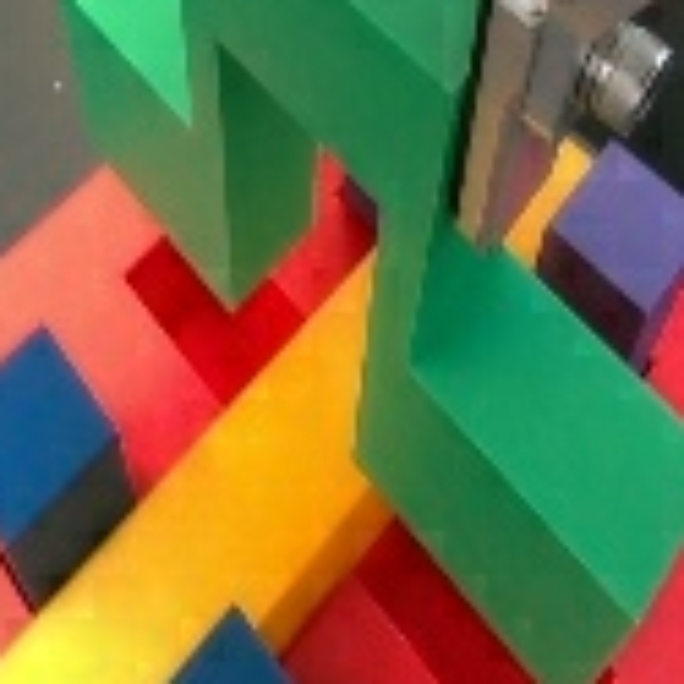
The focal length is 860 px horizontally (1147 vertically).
- Say the depth of point <500, 314>.
1) 5.7cm
2) 9.8cm
3) 3.3cm
4) 16.9cm
- 4)
- need distance point <270, 418> to point <24, 19>
1) 45.8cm
2) 25.1cm
3) 13.7cm
- 2)
- Depth reading at point <194, 248>?
1) 21.5cm
2) 6.2cm
3) 11.6cm
- 1)
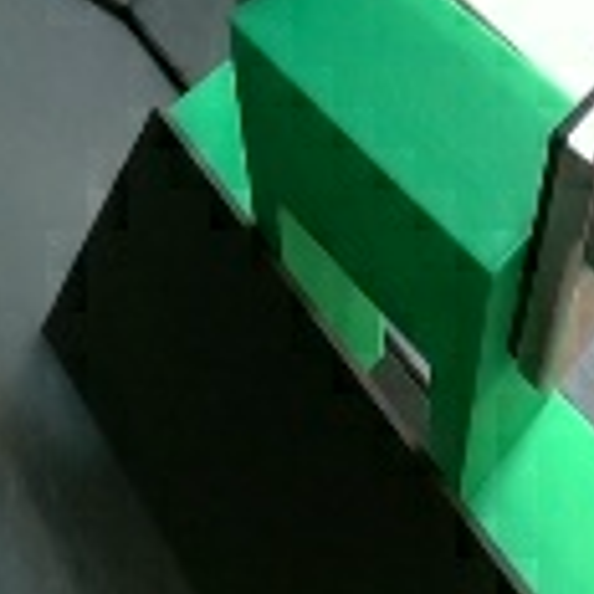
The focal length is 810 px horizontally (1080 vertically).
- Say the depth of point <43, 586>.
1) 13.6cm
2) 23.6cm
3) 7.8cm
- 1)
- need distance point <207, 448> to point <309, 58>
1) 6.4cm
2) 13.0cm
- 1)
- Depth reading at point <314, 453>?
1) 30.1cm
2) 7.7cm
3) 3.9cm
4) 15.3cm
- 4)
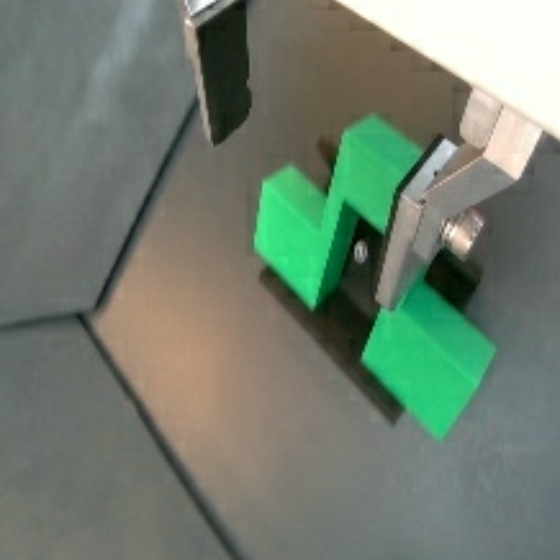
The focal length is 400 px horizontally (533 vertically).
- Say the depth of point <29, 396>.
1) 35.5cm
2) 75.6cm
- 1)
- need distance point <86, 543> to point <160, 62>
1) 30.3cm
2) 60.5cm
3) 15.1cm
4) 7.6cm
- 1)
- Depth reading at point <402, 440>?
1) 264.1cm
2) 124.5cm
3) 58.7cm
4) 27.7cm
- 4)
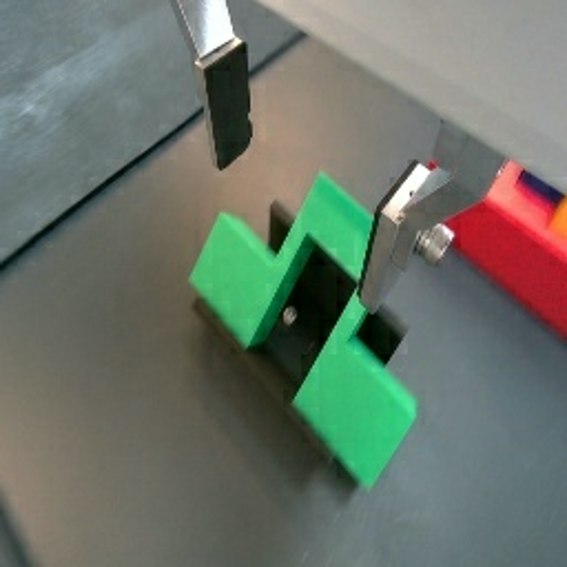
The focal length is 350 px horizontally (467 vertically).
- Say the depth of point <189, 521>.
1) 21.9cm
2) 35.8cm
3) 95.9cm
4) 58.6cm
- 1)
- need distance point <89, 328> to point <295, 550>
1) 19.3cm
2) 31.8cm
- 1)
- Depth reading at point <295, 550>?
1) 21.7cm
2) 3.6cm
3) 11.9cm
4) 6.6cm
- 1)
